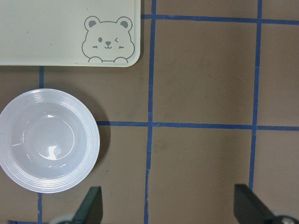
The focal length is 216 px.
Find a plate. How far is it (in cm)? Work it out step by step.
Pixel: (48, 140)
Edge pixels: (49, 89), (49, 193)
Size in pixels = 193 − 89 = 104 px
True size ≈ 22.5 cm
Distance = focal length × true size ÷ size in pixels = 216 × 22.5 ÷ 104 = 46.7 cm
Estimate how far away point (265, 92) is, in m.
0.493
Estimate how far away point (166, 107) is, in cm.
49.1
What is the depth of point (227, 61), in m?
0.488
